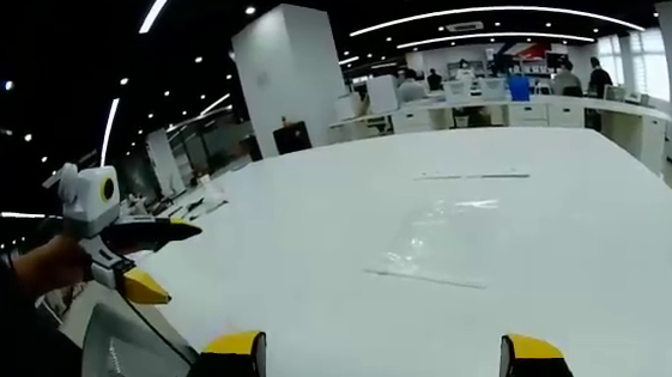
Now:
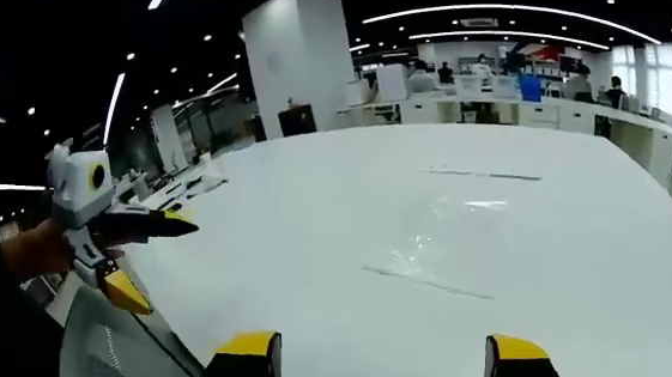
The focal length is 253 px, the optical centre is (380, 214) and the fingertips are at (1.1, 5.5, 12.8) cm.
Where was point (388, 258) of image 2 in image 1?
[385, 259]
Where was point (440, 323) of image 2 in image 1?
[439, 316]
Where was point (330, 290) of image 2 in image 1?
[333, 292]
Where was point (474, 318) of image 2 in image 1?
[474, 311]
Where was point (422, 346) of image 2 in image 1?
[424, 338]
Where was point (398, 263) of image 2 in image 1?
[395, 264]
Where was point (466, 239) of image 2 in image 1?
[460, 238]
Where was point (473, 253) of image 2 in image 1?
[468, 249]
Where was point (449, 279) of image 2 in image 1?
[446, 274]
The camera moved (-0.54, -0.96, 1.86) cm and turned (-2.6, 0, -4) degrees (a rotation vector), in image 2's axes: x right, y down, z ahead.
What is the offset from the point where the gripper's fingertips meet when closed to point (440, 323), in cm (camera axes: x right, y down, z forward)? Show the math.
In image 1: (439, 316)
Lens distortion: too large to triangulate
Depth ~ 24.2 cm
Right of the camera ~ 6.2 cm
Down from the camera ~ 11.5 cm
From the fingertips = (right, down, depth) - fingertips = (6.2, 11.5, 24.2) - (1.1, 5.5, 12.8) = (5.1, 6.0, 11.4) cm
Between the fingers? no
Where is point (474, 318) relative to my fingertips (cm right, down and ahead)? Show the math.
In image 1: (474, 311)
Lens distortion: too large to triangulate
Depth ~ 23.8 cm
Right of the camera ~ 9.9 cm
Down from the camera ~ 11.1 cm
From the fingertips = (right, down, depth) - fingertips = (9.9, 11.1, 23.8) - (1.1, 5.5, 12.8) = (8.8, 5.6, 11.0) cm
Between the fingers? no
